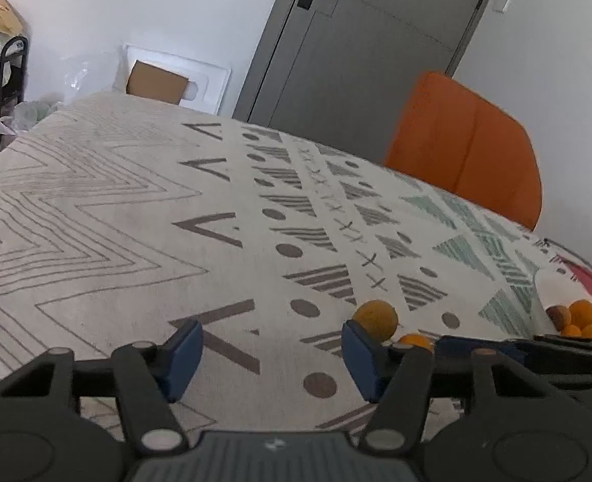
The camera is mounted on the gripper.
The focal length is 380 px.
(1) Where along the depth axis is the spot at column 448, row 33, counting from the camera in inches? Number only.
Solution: 57.8
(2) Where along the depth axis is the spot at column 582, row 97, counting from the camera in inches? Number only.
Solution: 36.1
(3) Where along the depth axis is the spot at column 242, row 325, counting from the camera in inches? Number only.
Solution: 7.2
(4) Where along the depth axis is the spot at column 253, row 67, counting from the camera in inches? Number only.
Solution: 57.6
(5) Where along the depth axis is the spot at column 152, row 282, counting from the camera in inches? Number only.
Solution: 7.2
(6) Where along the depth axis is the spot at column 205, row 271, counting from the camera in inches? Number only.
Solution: 8.0
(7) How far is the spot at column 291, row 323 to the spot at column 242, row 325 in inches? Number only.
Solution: 1.1
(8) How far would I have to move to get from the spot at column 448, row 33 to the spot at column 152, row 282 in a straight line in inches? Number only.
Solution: 70.5
